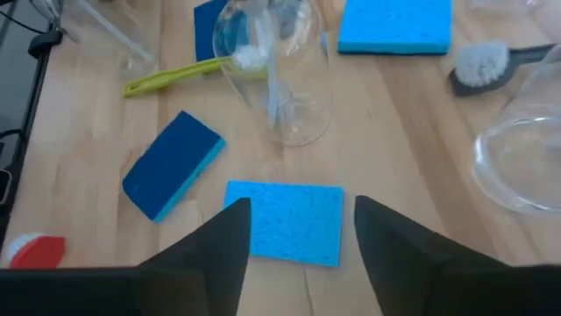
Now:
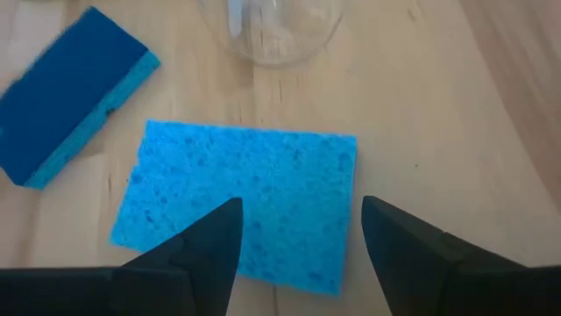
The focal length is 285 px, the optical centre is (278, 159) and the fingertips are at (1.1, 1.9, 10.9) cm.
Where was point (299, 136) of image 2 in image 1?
[312, 187]
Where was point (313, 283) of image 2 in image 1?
[324, 261]
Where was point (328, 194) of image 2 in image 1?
[328, 217]
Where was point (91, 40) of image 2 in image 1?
[185, 131]
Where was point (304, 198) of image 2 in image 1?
[317, 219]
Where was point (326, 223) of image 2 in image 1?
[329, 231]
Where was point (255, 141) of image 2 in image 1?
[289, 191]
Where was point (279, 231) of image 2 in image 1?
[305, 236]
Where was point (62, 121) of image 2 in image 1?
[173, 181]
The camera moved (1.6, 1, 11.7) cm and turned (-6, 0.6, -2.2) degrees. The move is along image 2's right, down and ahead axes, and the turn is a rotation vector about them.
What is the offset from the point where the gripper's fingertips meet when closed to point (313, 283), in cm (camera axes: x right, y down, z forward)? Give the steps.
Same point in image 1: (324, 261)
Lens distortion: small
Corrected for the turn = (324, 261) rotated by (6, -0.6, 2.2) degrees = (316, 230)
Parallax in y = 230 - 283 = -53 px
Pixels from centre = 230 - 159 = 71 px
Depth = (focal length * move down - pixels from centre * move ahead) / parallax = (285 * 1 - 71 * 11.7) / (-53) = (285 - 830.7) / (-53) = -545.7 / (-53) = 10.3 cm
Right of the camera = (x - centre x) * depth / focal length = (313 - 278) * 10.3 / 285 = 1.3 cm
Down from the camera = (y - centre y) * depth / focal length = (283 - 159) * 10.3 / 285 = 4.5 cm
From the fingertips = (right, down, depth) - fingertips = (1.3, 4.5, 10.3) - (1.1, 1.9, 10.9) = (0.2, 2.6, -0.6) cm
Would the fingertips close on that exact spot? no
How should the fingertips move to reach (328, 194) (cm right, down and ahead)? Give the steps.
Same point in image 1: (328, 217)
Lens distortion: small
Corrected for the turn = (328, 217) rotated by (6, -0.6, 2.2) degrees = (323, 188)
Parallax in y = 188 - 194 = -6 px, too small to triangulate
Depth ~ 11.1 cm
Right of the camera = (x - centre x) * depth / focal length = (328 - 278) * 11.1 / 285 = 1.9 cm
Down from the camera = (y - centre y) * depth / focal length = (194 - 159) * 11.1 / 285 = 1.4 cm
From the fingertips = (right, down, depth) - fingertips = (1.9, 1.4, 11.1) - (1.1, 1.9, 10.9) = (0.8, -0.5, 0.2) cm
Would the fingertips close on that exact spot? yes
